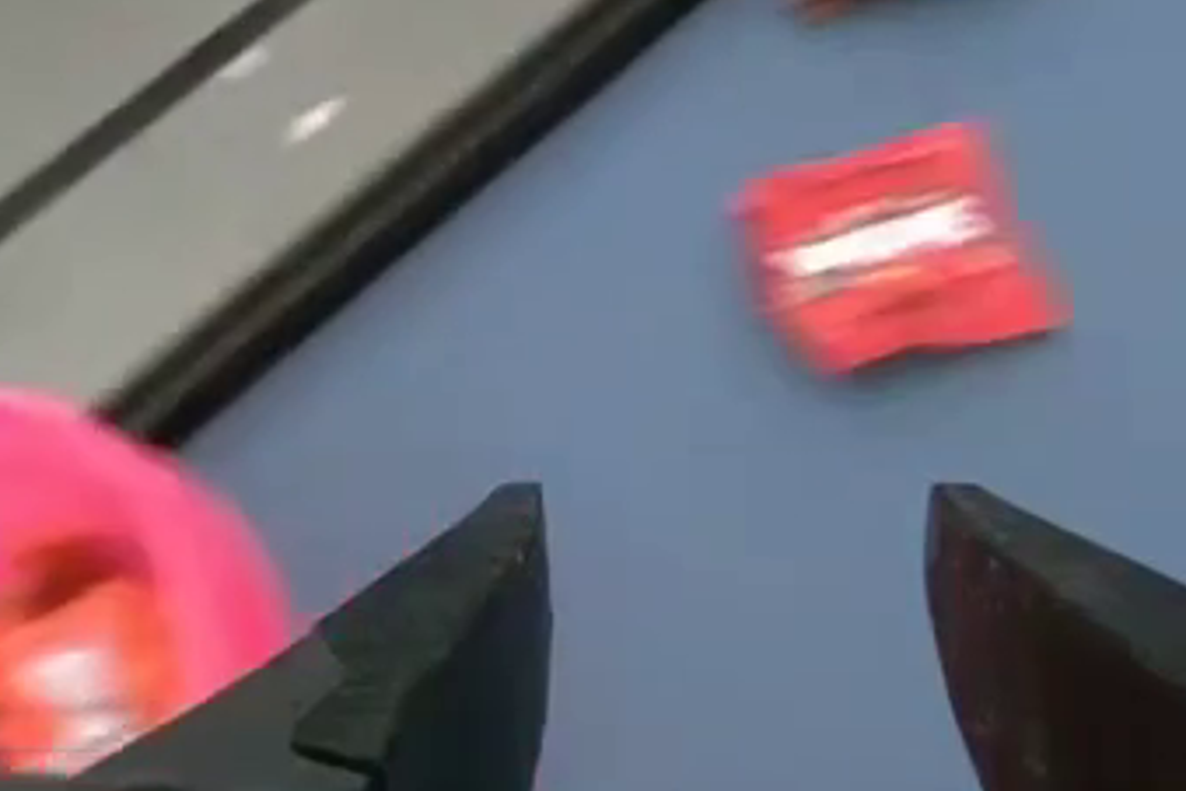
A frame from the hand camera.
I'm curious how wide the red candy at (x=893, y=260) is. Answer in a sentence.
Side to side, the width of the red candy at (x=893, y=260) is about 0.079 m.
the depth at the red candy at (x=893, y=260)? Answer in a sentence.
Judging by eye, the red candy at (x=893, y=260) is 0.323 m from the camera.
